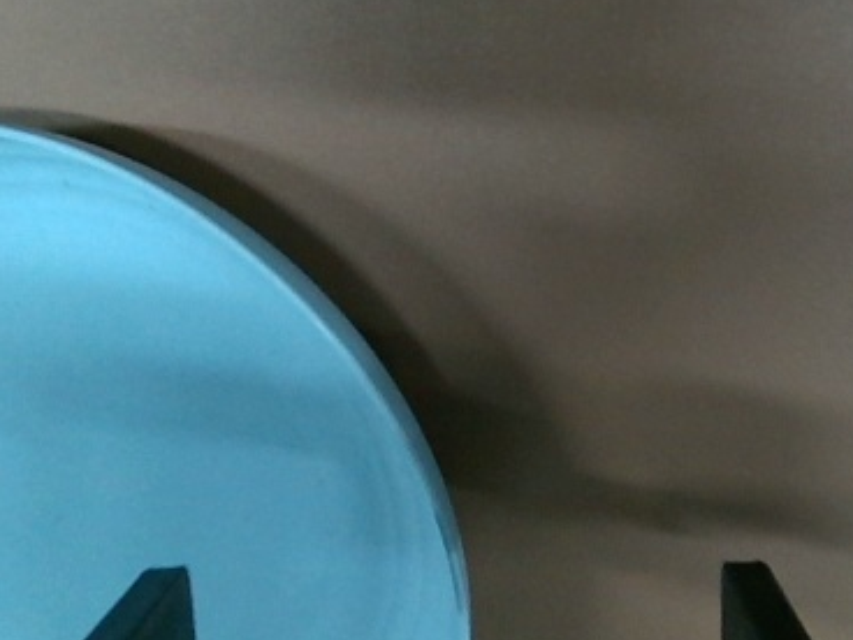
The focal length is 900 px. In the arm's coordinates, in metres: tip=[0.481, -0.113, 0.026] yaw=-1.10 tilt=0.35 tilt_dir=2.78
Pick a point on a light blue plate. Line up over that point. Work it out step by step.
Light blue plate: at (59, 383)
Where the gripper would land: (511, 468)
Gap right in the picture ≈ -0.115 m
Gap up in the picture ≈ 0.008 m
Picture right, in the arm's axes = (cos(yaw), sin(yaw)) = (cos(-1.10), sin(-1.10)) = (0.454, -0.891)
Picture up, in the arm's axes = (-sin(yaw), cos(yaw)) = (0.891, 0.454)
Move = gap right * picture right + gap up * picture up = -0.115 * (0.454, -0.891) + 0.008 * (0.891, 0.454) = (-0.045, 0.106) m
Target = tip + move = (0.481, -0.113) + (-0.045, 0.106) = (0.436, -0.007) m
Length of the move = sqrt((-0.045)^2 + 0.106^2) = 0.115 m
Already lined up (within 0.02 m)? 0.115 >= 0.02, so no
